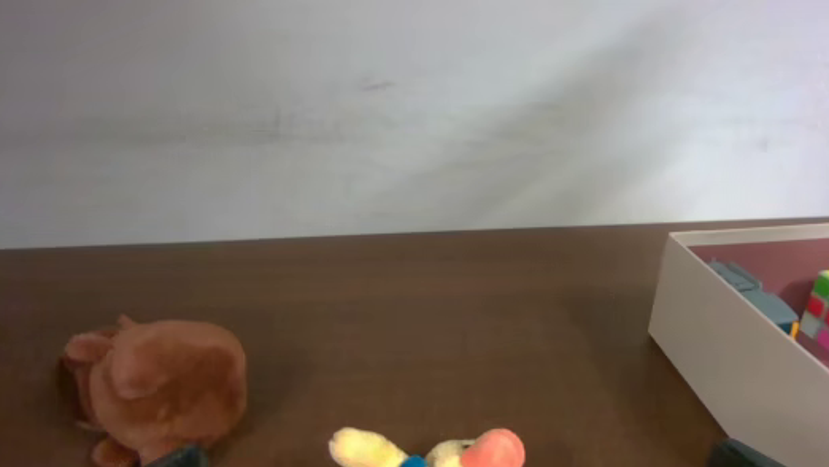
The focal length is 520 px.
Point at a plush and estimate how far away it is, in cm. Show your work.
Pixel: (156, 370)
Edges: (77, 407), (245, 358)
Span in pixels = sqrt((245 - 77)^2 + (407 - 358)^2) = 175 px
Real span: about 9.9 cm
Distance from the camera = focal length * real span / span in pixels = 520 * 9.9 / 175 = 29.4 cm
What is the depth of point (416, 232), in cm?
60.8
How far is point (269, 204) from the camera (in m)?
0.573
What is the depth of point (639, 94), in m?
0.558
